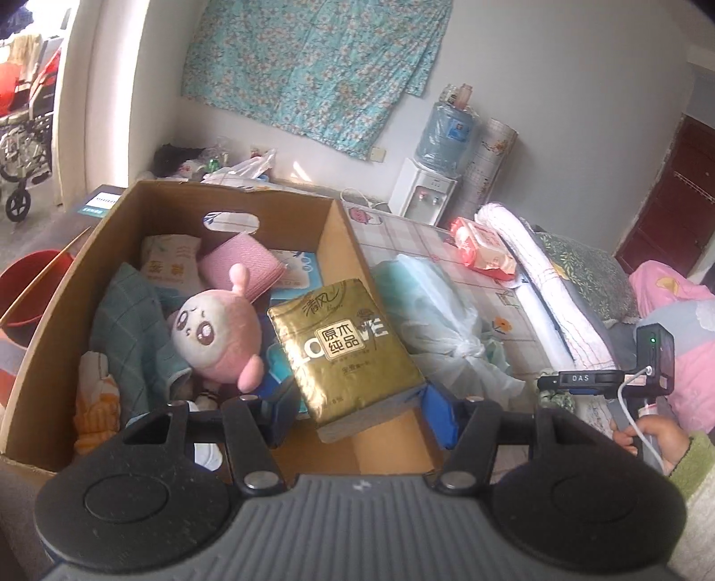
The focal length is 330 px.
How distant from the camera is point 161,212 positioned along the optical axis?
1.274 feet

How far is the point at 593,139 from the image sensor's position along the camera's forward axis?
68.21 inches

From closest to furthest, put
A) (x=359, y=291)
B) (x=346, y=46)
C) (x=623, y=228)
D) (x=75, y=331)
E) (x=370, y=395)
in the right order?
1. (x=370, y=395)
2. (x=359, y=291)
3. (x=75, y=331)
4. (x=346, y=46)
5. (x=623, y=228)

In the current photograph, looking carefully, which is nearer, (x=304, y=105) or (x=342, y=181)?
(x=304, y=105)

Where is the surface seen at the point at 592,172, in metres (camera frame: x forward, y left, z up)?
(1.892, -1.707, 0.986)

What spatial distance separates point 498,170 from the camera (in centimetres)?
183.0

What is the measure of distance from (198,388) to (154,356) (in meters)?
0.053

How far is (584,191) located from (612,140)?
1.615ft

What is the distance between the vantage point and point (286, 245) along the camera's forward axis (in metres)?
0.480

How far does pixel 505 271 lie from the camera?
66.2cm

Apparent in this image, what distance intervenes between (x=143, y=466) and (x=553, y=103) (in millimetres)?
2428

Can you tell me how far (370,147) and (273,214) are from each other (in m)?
1.645

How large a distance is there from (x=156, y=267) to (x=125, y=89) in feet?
4.378

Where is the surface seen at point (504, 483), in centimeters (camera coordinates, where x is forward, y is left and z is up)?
(5.6, -2.9, -3.6)

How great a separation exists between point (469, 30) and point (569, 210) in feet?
4.852

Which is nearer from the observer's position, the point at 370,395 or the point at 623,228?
the point at 370,395

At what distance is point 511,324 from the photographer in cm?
57.2

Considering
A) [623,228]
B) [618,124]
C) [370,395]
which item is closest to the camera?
[370,395]

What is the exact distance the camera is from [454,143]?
164.3 centimetres

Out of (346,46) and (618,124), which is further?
(618,124)

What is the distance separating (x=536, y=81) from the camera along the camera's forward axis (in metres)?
1.532

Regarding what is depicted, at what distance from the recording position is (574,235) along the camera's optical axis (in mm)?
2242

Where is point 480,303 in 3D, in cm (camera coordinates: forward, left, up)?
(59.5, -22.0, 0.3)
